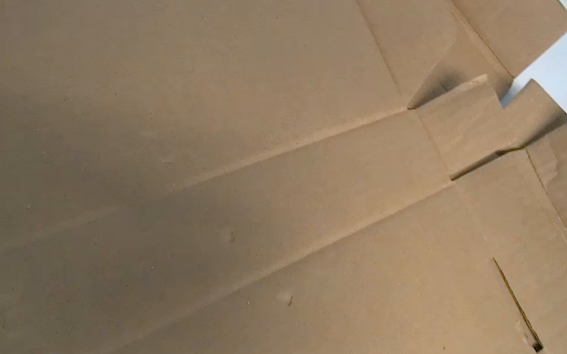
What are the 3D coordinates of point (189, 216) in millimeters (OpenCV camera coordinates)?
(-43, 19, 195)

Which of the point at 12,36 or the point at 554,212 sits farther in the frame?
the point at 554,212

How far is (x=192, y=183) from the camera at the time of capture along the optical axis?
0.662 feet

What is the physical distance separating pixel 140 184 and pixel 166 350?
0.072m

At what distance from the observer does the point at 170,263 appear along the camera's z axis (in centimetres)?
18.5

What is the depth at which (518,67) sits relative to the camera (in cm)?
29.1

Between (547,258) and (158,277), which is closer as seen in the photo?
(158,277)

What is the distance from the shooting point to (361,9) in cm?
27.5

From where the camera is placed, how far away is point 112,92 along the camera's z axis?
21.0 cm

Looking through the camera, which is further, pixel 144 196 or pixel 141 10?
pixel 141 10

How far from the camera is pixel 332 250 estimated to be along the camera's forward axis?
8.12 inches

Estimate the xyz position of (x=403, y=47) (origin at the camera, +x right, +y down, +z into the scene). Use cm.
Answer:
(7.9, -7.6, 26.9)

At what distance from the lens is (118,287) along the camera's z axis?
17.6 centimetres

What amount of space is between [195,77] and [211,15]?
1.52 inches

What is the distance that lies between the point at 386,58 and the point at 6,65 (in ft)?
0.654

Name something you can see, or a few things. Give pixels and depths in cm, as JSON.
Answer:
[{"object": "flattened cardboard box", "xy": [209, 174], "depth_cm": 20.6}]

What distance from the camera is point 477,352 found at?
0.205 metres

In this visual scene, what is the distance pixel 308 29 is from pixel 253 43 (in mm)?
37
